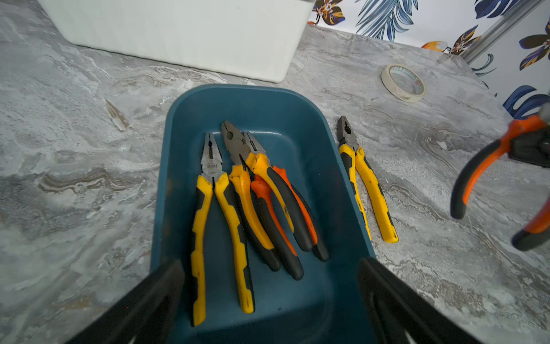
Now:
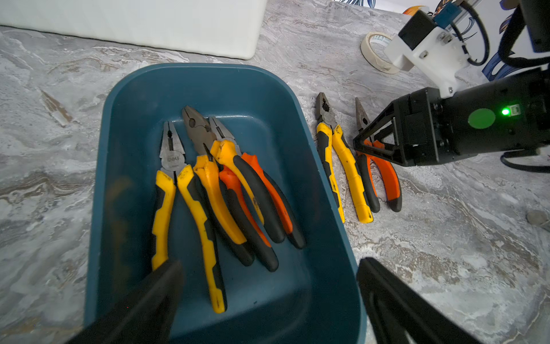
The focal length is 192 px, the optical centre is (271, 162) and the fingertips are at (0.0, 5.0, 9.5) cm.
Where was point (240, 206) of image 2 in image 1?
[269, 214]
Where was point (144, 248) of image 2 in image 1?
[184, 244]
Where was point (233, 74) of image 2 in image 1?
[269, 96]
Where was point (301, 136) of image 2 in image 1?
[329, 154]
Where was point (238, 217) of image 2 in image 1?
[267, 224]
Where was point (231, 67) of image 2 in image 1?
[269, 89]
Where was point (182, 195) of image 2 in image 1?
[218, 200]
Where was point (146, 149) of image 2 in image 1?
[189, 156]
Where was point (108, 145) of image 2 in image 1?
[169, 150]
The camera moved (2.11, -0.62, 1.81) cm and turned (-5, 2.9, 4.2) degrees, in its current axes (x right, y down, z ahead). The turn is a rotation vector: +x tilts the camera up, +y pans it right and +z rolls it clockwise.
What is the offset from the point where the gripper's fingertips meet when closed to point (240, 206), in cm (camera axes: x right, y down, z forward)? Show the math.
Same point in image 1: (269, 214)
Lens distortion: small
With the camera's turn undone = (269, 214) rotated by (5, -2.9, -4.2) degrees = (263, 197)
Shift in x = 263 - 240 = 23 px
Pixels from centre = 263 - 271 = -8 px
Depth = (focal length * move right - pixels from centre * move ahead) / shift = (192 * 2.11 - (-8) * 1.81) / 23 = (405.12 - (-14.48)) / 23 = 419.6 / 23 = 18.2 cm
Right of the camera: about -3.0 cm
Down from the camera: about 3.9 cm
Offset = (right, down, depth) - fingertips = (-3.0, 3.9, 18.2) - (0.0, 5.0, 9.5) = (-3.0, -1.1, 8.7) cm
If I closed now, would that point be between the fingertips? no
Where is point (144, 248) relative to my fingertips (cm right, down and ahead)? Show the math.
Same point in image 1: (184, 244)
Lens distortion: small
With the camera's turn undone = (184, 244) rotated by (5, -2.9, -4.2) degrees = (181, 233)
Shift in x = 181 - 144 = 37 px
Pixels from centre = 181 - 271 = -90 px
Depth = (focal length * move right - pixels from centre * move ahead) / shift = (192 * 2.11 - (-90) * 1.81) / 37 = (405.12 - (-162.9)) / 37 = 568.02 / 37 = 15.4 cm
Right of the camera: about -10.2 cm
Down from the camera: about 6.5 cm
Offset = (right, down, depth) - fingertips = (-10.2, 6.5, 15.4) - (0.0, 5.0, 9.5) = (-10.2, 1.5, 5.9) cm
If I closed now, would that point be between the fingertips? no
